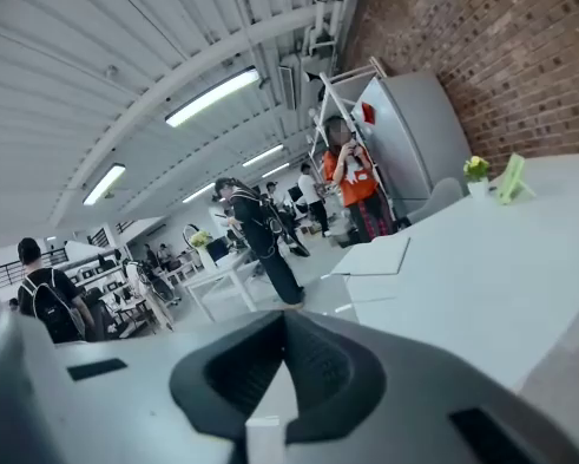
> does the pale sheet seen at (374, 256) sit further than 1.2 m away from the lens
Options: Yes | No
No
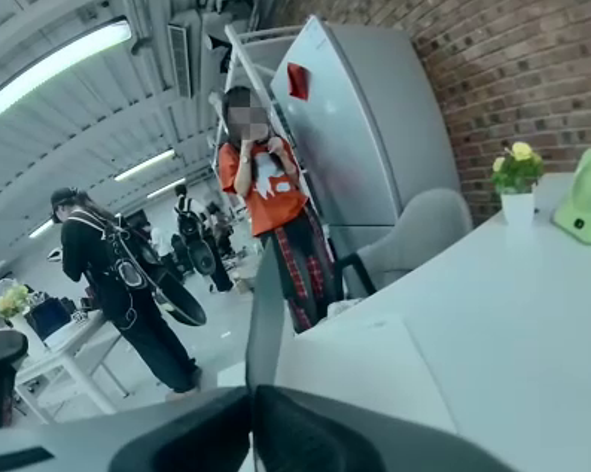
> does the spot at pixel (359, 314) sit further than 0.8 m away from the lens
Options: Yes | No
No
